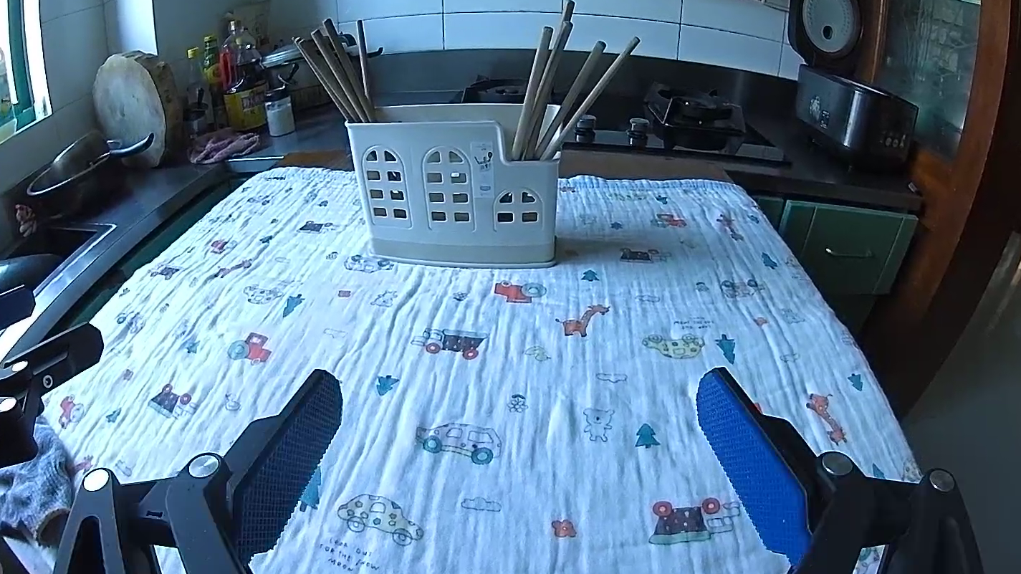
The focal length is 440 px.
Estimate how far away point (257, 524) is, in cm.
6.1
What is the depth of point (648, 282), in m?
0.403
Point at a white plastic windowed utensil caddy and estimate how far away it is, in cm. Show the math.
Position in the image: (443, 190)
Endpoints: (359, 184), (557, 184)
Span in pixels = 557 - 359 = 198 px
Actual span ≈ 18.6 cm
Distance = focal length · actual span / span in pixels = 440 · 18.6 / 198 = 41.3 cm
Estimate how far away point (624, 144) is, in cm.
81.1
